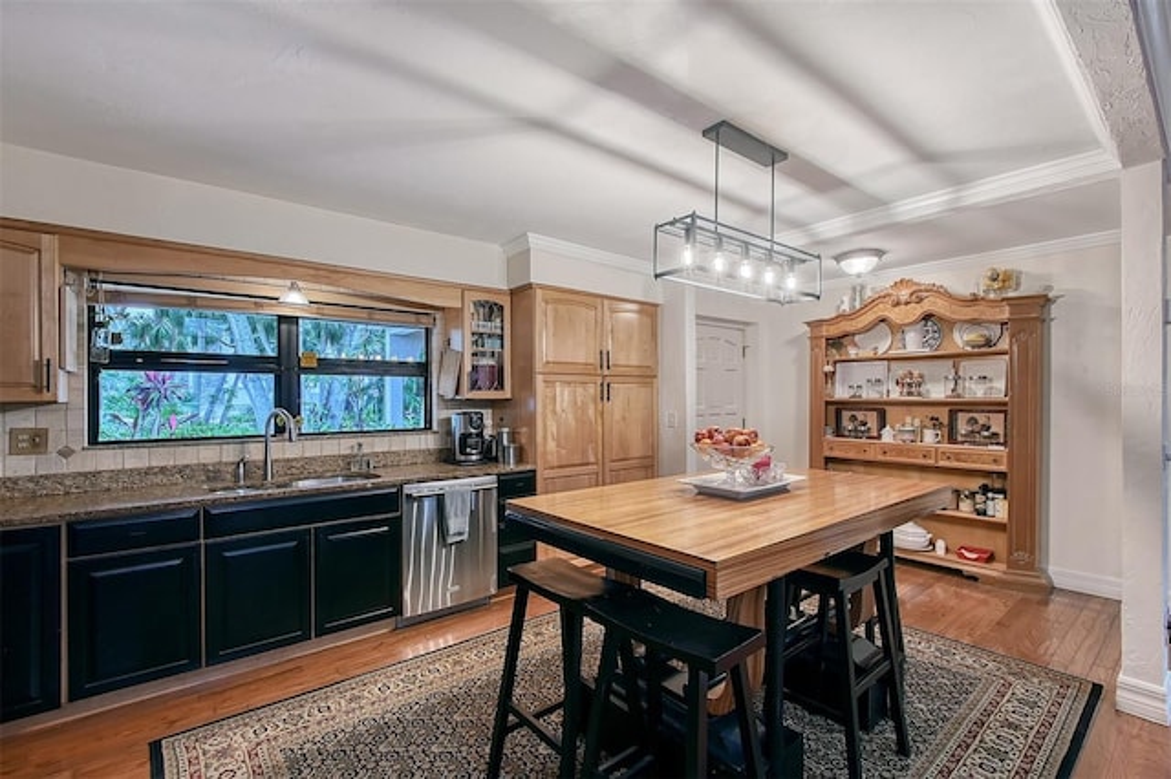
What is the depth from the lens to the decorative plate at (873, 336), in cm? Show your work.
Edges: (859, 350), (891, 332)
Physical span across the line of sight ≈ 31.1 cm
Span in the image = √((891 - 859)² + (350 - 332)²) = 37 px
Focal length ≈ 550 px
Depth = focal length × physical span / span in the image = 550 × 31.1 / 37 = 462.3 cm
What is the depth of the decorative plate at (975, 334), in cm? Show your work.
Edges: (952, 332), (1004, 333)
Physical span across the line of sight ≈ 38.2 cm
Span in the image = √((1004 - 952)² + (333 - 332)²) = 52 px
Depth = focal length × physical span / span in the image = 550 × 38.2 / 52 = 404.0 cm
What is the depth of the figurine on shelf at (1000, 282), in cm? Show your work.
Edges: (981, 282), (1021, 282)
Physical span across the line of sight ≈ 28.4 cm
Span in the image = 1021 - 981 = 40 px
Depth = focal length × physical span / span in the image = 550 × 28.4 / 40 = 390.5 cm
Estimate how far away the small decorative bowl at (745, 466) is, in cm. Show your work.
Edges: (695, 446), (785, 477)
Physical span across the line of sight ≈ 40.5 cm
Span in the image = √((785 - 695)² + (477 - 446)²) = 95 px
Depth = focal length × physical span / span in the image = 550 × 40.5 / 95 = 234.5 cm
